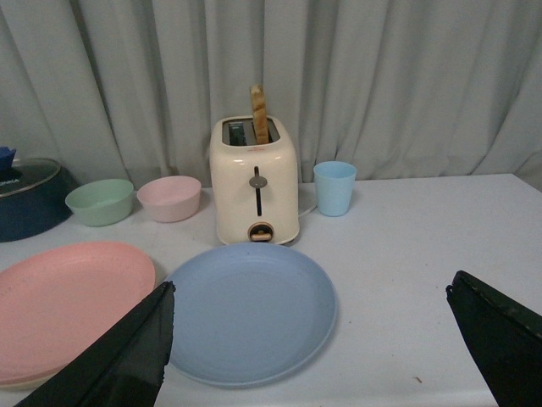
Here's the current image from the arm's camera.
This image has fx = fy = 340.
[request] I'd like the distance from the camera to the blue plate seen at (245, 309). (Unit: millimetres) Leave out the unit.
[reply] 437
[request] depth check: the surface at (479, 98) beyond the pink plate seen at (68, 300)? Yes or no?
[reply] yes
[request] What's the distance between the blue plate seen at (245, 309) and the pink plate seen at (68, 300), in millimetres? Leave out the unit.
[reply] 246
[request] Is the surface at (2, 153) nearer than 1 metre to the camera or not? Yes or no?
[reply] yes
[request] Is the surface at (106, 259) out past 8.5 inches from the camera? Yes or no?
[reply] yes
